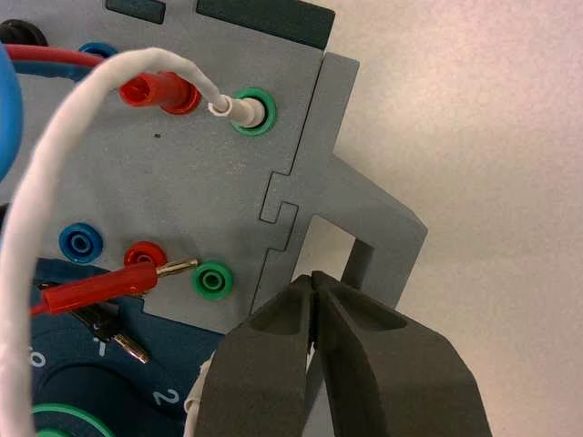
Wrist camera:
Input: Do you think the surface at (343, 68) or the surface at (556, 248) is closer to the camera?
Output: The surface at (343, 68).
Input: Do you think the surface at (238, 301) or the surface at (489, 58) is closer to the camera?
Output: The surface at (238, 301).
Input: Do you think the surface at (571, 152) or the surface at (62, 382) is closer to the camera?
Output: The surface at (62, 382).
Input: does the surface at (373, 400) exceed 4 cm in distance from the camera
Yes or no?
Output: Yes.
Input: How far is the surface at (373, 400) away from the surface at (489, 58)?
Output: About 17.8 cm.
